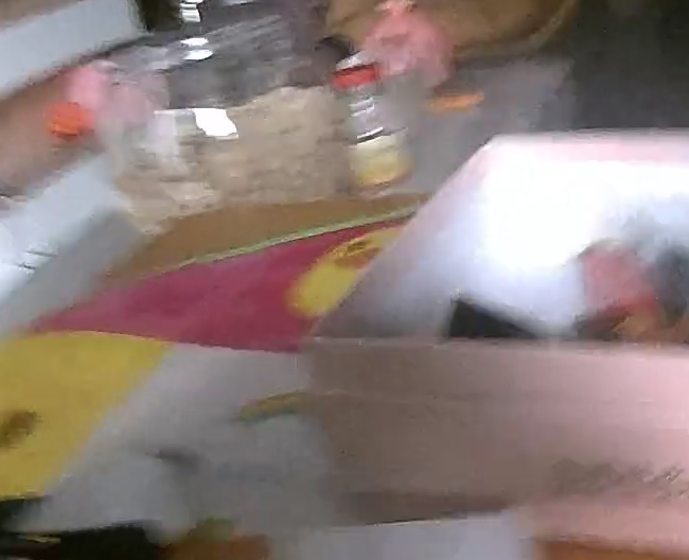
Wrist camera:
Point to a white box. 657,408
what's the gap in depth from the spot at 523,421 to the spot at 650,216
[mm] 150
